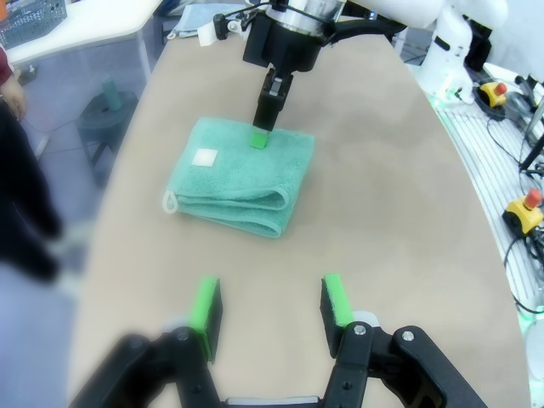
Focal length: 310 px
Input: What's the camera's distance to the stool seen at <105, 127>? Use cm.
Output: Somewhere near 117.4 cm.
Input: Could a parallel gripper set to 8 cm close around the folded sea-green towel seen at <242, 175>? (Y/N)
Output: N
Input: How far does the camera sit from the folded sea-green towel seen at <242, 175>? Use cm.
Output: 42.8 cm.
